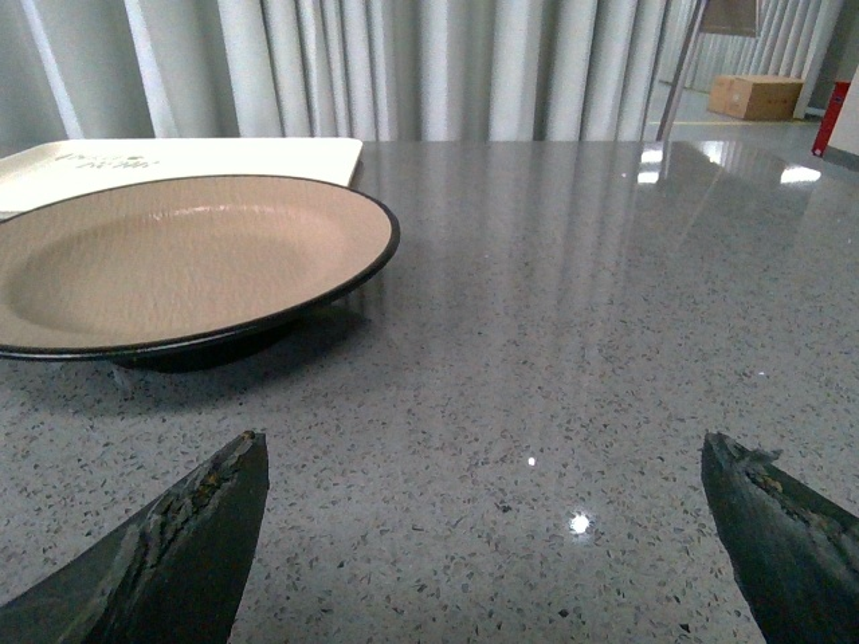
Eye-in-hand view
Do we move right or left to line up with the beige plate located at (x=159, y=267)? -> left
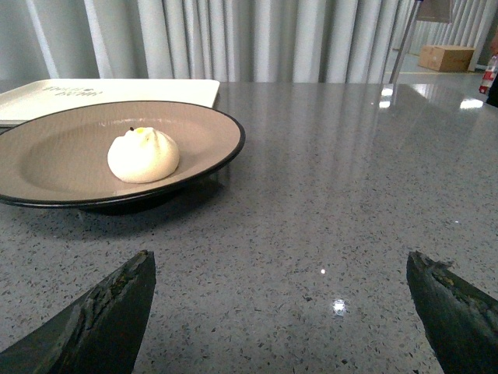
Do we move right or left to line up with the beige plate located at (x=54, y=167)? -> left
